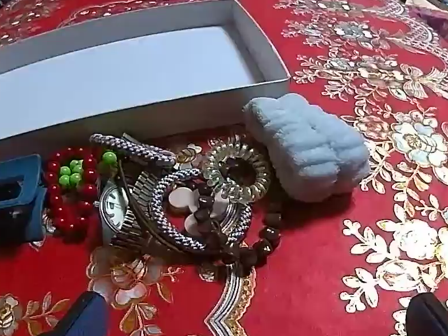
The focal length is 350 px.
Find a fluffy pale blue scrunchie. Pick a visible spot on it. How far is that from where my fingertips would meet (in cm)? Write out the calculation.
Where the fingertips would meet: pixel (254, 292), depth ≈ 12.9 cm
Fluffy pale blue scrunchie: pixel (320, 157), depth ≈ 18.6 cm
Ahead = object depth − fingertip depth = 18.6 − 12.9 = 5.7 cm
Right of the fingertips ≈ 3.6 cm
Down from the fingertips ≈ -5.7 cm
Straight-line distance = √(ahead² + right² + down²) = √(5.7² + 3.6² + (-5.7)²) = 8.8 cm
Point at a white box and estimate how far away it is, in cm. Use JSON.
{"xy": [161, 71], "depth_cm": 31.4}
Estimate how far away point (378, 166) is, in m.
0.23
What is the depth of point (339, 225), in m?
0.20
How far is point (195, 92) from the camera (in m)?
0.29
